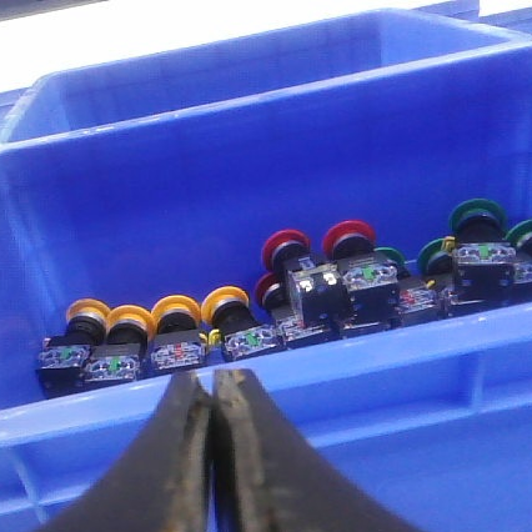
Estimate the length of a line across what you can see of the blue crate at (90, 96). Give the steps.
Real size ≈ 43.0 cm
Edge pixels: (9, 112), (465, 23)
Size in the image = √((465 - 9)² + (112 - 23)²) = 465 px
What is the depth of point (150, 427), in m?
0.099
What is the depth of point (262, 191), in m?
0.471
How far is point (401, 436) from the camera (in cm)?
19.0
